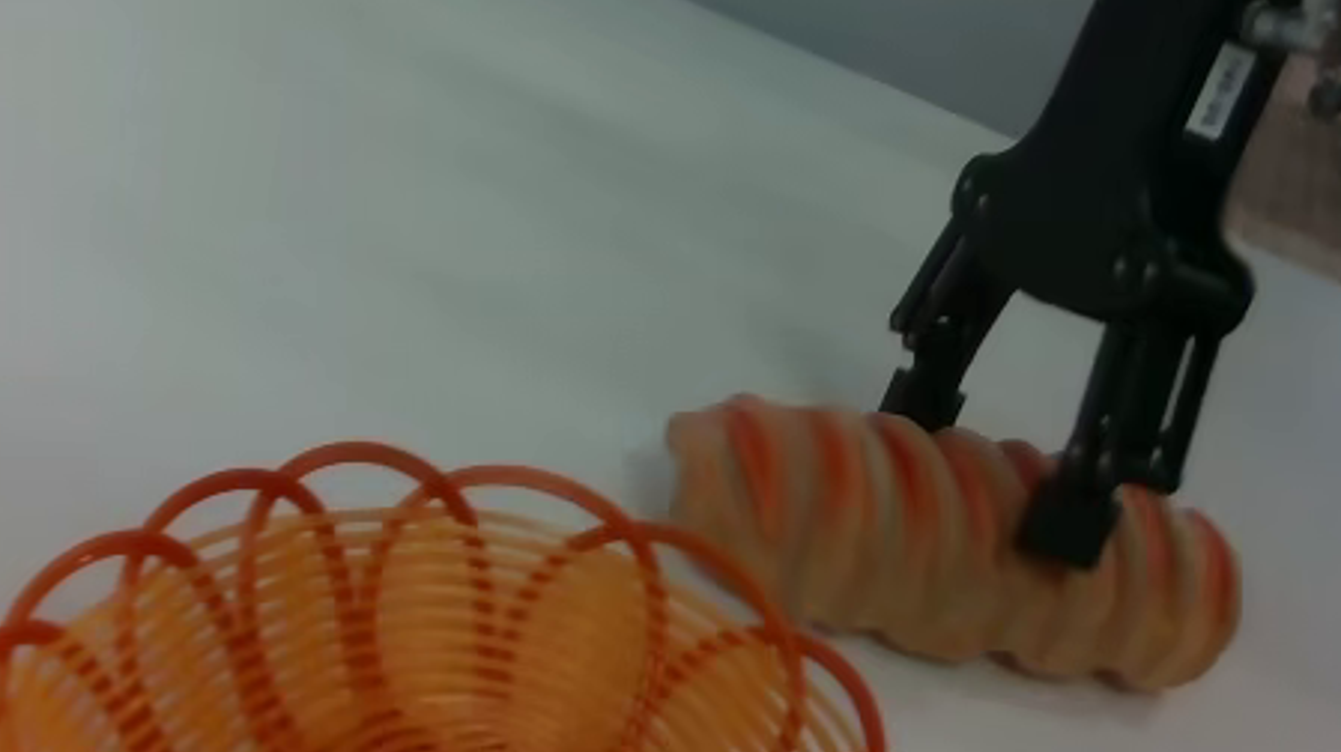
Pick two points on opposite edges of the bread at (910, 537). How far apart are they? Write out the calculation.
Physical size: about 13.0 cm
Endpoints: (674, 488), (1241, 606)
Apparent size = sqrt((1241 - 674)^2 + (606 - 488)^2) = 579 px
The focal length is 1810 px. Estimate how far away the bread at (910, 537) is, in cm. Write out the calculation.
Distance from the camera = focal length * physical size / apparent size = 1810 * 13.0 / 579 = 40.6 cm
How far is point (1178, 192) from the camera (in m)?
0.378
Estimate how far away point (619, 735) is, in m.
0.323
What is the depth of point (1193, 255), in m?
0.377
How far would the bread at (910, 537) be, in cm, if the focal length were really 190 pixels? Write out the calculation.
Distance from the camera = focal length * physical size / apparent size = 190 * 13.0 / 579 = 4.3 cm
